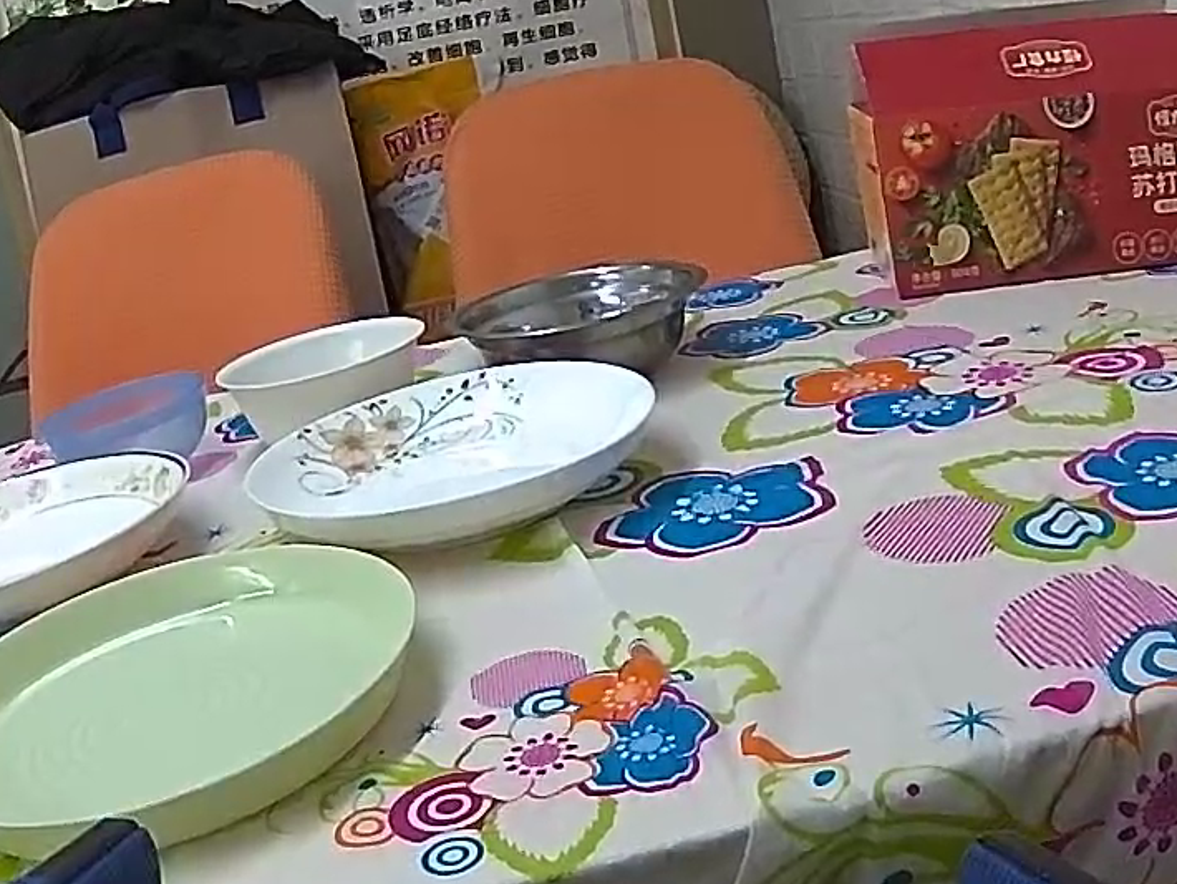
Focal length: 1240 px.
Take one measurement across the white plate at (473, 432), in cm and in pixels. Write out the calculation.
Physical size ~ 17.1 cm
Opposite edges: (270, 517), (654, 395)
Size in pixels = sqrt((654 - 270)**2 + (517 - 395)**2) = 403 px
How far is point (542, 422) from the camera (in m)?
0.580
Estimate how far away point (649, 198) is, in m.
1.226
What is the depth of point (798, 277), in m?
0.796
